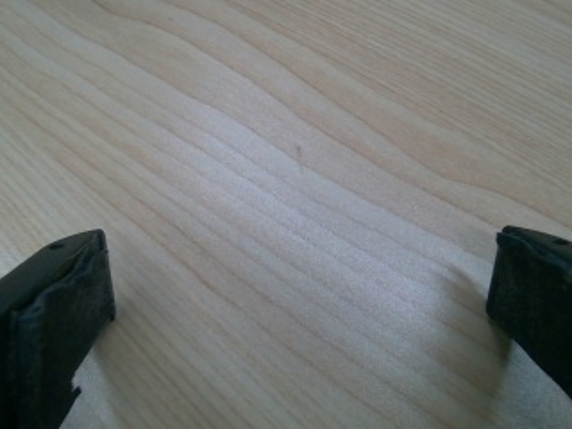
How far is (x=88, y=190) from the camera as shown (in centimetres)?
10.8

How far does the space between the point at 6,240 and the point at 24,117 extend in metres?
0.043

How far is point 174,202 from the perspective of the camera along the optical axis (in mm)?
108

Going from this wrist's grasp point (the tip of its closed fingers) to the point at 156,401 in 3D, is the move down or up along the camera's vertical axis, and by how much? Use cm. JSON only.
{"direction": "down", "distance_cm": 3.6}

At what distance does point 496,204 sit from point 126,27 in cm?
13.8

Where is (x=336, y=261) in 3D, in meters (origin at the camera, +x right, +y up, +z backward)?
(0.013, -0.012, -0.103)

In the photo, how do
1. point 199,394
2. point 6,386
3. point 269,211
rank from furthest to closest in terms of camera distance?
point 269,211
point 199,394
point 6,386

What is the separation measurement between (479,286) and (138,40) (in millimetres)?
135

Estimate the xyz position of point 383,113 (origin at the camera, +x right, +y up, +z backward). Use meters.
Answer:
(0.031, 0.032, -0.126)

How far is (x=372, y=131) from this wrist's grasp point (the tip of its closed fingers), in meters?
0.042

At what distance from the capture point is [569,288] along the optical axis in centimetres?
6.7

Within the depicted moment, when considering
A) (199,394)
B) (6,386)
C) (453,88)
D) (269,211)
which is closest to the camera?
(6,386)

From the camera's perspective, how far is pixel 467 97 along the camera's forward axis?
0.431 feet

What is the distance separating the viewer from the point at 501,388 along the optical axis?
92 millimetres

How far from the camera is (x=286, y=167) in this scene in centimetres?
11.5

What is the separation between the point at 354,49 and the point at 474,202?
0.068m

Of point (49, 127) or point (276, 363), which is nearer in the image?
point (276, 363)

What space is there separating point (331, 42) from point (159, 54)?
61mm

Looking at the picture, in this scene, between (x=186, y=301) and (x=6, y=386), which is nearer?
(x=6, y=386)

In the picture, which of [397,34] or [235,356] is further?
[397,34]

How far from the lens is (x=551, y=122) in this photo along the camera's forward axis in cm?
12.8

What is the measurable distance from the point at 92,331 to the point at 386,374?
65 millimetres

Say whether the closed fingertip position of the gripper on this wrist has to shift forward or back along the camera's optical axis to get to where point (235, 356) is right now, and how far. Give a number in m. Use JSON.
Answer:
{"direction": "back", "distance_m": 0.022}

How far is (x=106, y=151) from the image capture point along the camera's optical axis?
11.4 cm

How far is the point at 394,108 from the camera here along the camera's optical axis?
12.8 cm

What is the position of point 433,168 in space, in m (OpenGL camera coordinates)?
(0.044, 0.014, -0.118)

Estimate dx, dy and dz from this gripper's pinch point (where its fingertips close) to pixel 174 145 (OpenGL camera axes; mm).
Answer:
(-37, 27, -4)
